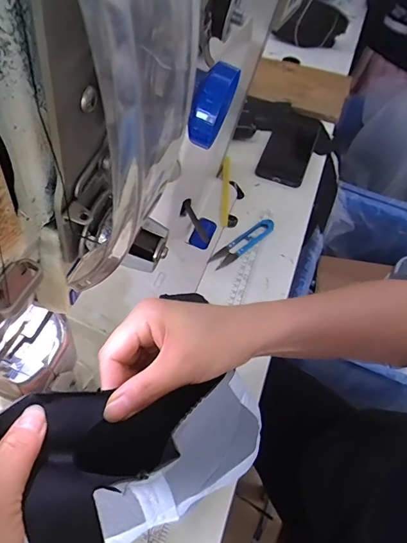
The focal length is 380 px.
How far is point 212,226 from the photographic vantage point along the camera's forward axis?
549 mm

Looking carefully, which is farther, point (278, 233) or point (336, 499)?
point (278, 233)

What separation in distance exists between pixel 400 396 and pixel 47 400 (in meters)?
0.60

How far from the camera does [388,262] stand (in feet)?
3.11

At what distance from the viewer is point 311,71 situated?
29.89 inches

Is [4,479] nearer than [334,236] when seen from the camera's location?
Yes

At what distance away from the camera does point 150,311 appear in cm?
25.9

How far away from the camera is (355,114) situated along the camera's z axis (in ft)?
3.55

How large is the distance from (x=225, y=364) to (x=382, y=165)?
1027 mm

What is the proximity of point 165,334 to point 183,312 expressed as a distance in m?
0.02

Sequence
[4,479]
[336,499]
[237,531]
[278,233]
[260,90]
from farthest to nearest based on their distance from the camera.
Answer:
[237,531] → [260,90] → [278,233] → [336,499] → [4,479]

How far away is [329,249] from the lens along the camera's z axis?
0.98 m

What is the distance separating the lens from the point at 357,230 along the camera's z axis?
0.91 m

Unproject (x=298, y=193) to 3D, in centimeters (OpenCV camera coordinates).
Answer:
(15.1, -12.5, 60.5)

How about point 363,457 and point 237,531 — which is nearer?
point 363,457

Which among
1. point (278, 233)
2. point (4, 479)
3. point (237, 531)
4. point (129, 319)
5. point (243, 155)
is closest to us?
point (4, 479)

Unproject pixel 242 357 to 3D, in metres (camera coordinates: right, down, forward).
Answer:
(0.028, 0.061, 0.271)

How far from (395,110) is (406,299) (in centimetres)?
82.4

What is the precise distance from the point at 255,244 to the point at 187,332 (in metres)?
0.31

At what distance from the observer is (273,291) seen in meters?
0.50

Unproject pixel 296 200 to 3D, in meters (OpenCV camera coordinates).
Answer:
(0.148, -0.112, 0.600)

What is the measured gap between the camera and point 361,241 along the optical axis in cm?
93.8

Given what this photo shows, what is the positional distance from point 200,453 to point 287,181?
0.45m
